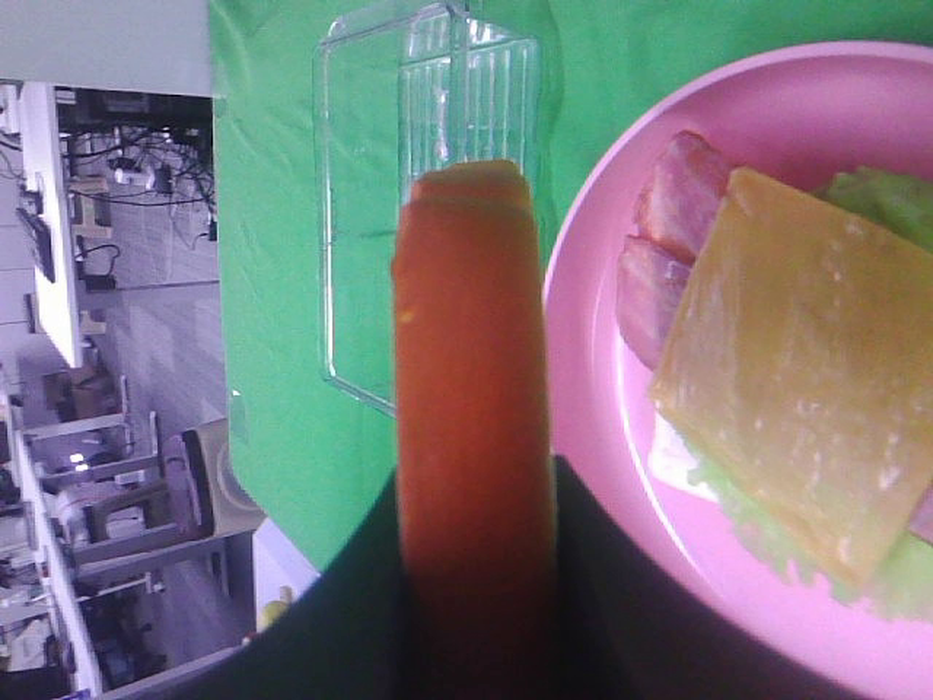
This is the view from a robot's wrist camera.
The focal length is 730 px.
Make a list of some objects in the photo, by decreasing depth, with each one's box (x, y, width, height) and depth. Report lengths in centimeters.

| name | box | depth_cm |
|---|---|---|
| gray office chair | [58, 419, 206, 145] | 193.7 |
| clear plastic container | [313, 0, 228, 414] | 42.5 |
| pink meat slice | [617, 236, 74, 134] | 26.2 |
| pink meat slice | [636, 131, 96, 131] | 24.9 |
| pink plate | [545, 42, 388, 657] | 22.4 |
| yellow cheese slice | [650, 168, 283, 417] | 20.6 |

